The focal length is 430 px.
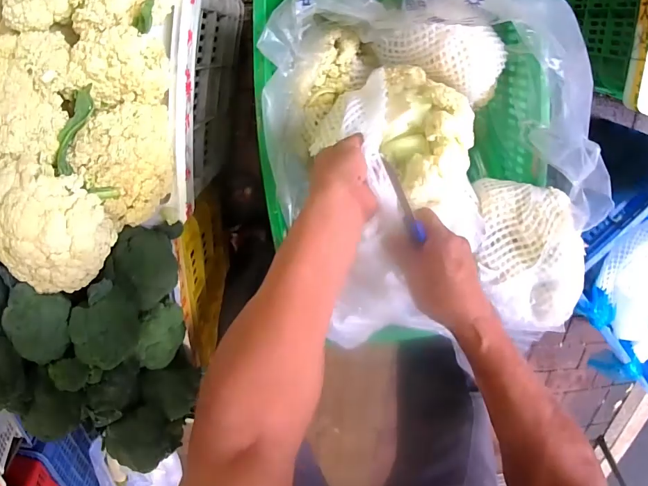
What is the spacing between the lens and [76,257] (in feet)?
1.468

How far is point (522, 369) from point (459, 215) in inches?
10.62

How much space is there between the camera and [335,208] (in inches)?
15.85

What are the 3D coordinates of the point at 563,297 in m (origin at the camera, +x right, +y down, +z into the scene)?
(0.348, 0.078, 0.549)

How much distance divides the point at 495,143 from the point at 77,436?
1.498 meters

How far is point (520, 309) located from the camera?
1.783ft

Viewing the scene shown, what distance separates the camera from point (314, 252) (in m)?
0.380

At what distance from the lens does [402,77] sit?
564 millimetres

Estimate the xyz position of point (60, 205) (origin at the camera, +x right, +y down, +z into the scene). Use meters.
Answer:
(-0.313, -0.046, 0.430)

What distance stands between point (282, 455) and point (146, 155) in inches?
16.75

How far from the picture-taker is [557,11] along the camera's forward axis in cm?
40.5

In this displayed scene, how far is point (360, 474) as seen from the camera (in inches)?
54.12

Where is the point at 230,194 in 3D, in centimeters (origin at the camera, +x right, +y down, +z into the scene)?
(-21.2, -10.9, 94.5)

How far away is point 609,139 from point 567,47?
0.654 m

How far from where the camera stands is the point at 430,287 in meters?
0.394

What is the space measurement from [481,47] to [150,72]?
45.3 centimetres

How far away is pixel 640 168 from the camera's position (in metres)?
0.721
